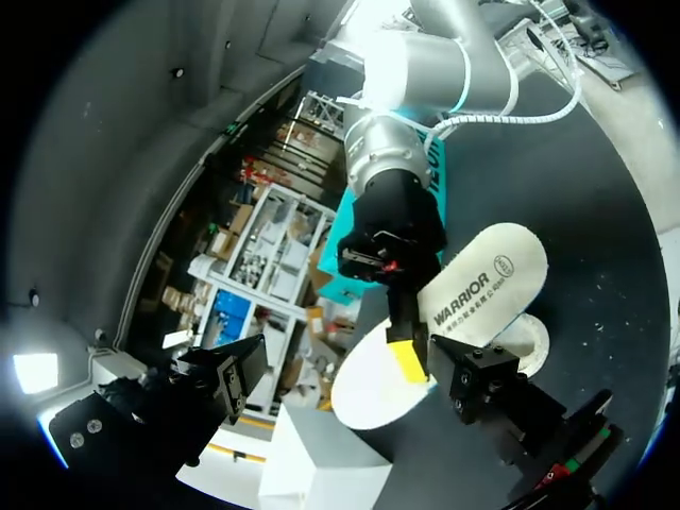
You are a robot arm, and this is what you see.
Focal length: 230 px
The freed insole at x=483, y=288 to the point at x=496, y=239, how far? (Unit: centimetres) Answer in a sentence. The freed insole at x=483, y=288 and the point at x=496, y=239 are 3.5 centimeters apart.
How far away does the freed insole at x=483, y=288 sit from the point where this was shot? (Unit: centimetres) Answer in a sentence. The freed insole at x=483, y=288 has a depth from the camera of 13.2 centimeters.
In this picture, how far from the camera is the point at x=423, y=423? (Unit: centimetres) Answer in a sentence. The estimated depth of the point at x=423, y=423 from the camera is 26.9 centimeters.
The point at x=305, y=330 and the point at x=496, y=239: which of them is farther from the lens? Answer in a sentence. Between the point at x=305, y=330 and the point at x=496, y=239, the greater distance from the camera belongs to the point at x=305, y=330.
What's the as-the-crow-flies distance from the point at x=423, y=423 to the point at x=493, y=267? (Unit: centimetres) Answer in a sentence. The point at x=423, y=423 and the point at x=493, y=267 sit about 28.5 centimeters from each other.
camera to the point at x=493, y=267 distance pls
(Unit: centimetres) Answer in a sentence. Looking through the camera, the point at x=493, y=267 is about 12.9 centimeters away.
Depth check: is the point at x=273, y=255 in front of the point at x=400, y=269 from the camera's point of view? No.
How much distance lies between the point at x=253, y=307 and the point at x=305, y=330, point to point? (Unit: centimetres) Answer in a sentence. The direct distance between the point at x=253, y=307 and the point at x=305, y=330 works out to 60.2 centimeters.
